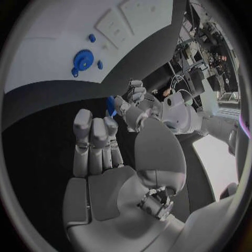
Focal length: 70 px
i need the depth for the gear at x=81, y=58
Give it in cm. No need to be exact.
14 cm.

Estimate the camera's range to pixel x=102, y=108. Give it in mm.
926 mm.

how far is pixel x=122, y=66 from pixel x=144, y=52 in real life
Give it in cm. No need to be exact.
12 cm.

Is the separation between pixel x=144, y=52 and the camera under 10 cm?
No.

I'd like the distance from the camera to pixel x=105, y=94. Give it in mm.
496 mm.

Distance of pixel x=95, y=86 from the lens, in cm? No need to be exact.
33 cm.

